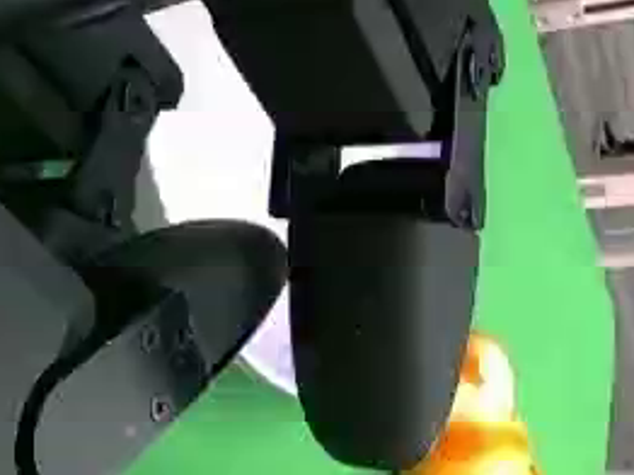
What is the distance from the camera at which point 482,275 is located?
494mm

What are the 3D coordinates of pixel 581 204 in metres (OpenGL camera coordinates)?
(0.208, 0.026, -0.738)

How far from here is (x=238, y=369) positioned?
279 millimetres

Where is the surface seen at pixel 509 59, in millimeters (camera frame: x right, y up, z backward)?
(118, 110, -577)

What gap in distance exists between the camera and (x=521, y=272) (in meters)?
0.56

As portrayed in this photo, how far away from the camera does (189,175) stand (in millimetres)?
256

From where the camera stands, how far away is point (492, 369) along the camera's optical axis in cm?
39.2

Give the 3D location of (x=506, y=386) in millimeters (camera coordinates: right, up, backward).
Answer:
(79, -62, -397)

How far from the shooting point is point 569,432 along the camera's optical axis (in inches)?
24.77

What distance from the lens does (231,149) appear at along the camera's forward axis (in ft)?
0.91

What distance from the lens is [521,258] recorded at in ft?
1.85

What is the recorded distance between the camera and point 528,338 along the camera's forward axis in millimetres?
566
